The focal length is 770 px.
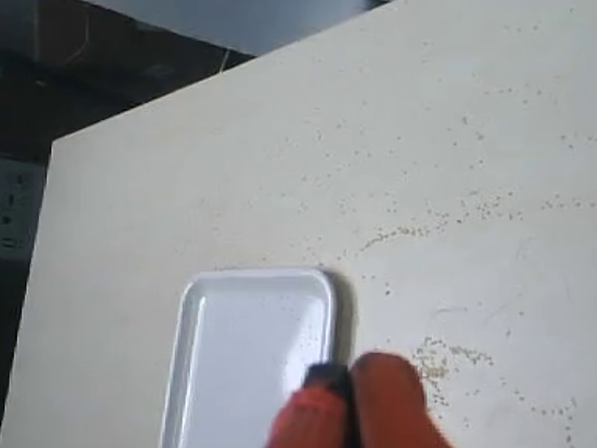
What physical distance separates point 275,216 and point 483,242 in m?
0.204

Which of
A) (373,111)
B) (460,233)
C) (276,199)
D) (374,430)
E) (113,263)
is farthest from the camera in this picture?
(113,263)

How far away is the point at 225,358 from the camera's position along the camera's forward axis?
60.7 centimetres

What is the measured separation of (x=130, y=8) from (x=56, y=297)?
33.1 cm

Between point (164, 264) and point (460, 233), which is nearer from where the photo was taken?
point (460, 233)

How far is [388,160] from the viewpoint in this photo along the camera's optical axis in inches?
20.12

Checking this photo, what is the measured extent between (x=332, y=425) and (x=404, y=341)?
0.381 meters

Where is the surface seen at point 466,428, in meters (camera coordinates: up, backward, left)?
(-0.112, -0.421, -0.093)

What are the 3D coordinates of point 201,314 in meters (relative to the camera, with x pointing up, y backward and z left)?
(-0.075, -0.645, 0.080)

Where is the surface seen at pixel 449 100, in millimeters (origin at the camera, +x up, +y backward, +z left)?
(78, -478, -95)

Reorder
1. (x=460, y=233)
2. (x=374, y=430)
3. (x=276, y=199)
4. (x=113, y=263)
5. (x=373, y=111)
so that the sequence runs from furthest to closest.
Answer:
(x=113, y=263)
(x=276, y=199)
(x=373, y=111)
(x=460, y=233)
(x=374, y=430)

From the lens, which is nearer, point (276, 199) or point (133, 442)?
point (276, 199)

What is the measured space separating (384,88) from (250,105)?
163mm

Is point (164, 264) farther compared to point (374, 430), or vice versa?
point (164, 264)

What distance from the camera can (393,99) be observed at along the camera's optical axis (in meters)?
0.519

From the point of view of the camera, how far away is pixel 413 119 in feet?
1.642

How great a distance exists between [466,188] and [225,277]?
0.233 metres

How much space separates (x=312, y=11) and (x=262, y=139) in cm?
30.2

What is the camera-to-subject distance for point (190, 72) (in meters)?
1.061

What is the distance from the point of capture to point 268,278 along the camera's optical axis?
0.570 m

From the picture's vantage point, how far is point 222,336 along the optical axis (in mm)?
616

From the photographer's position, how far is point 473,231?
0.444m

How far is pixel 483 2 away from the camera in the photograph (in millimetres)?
472
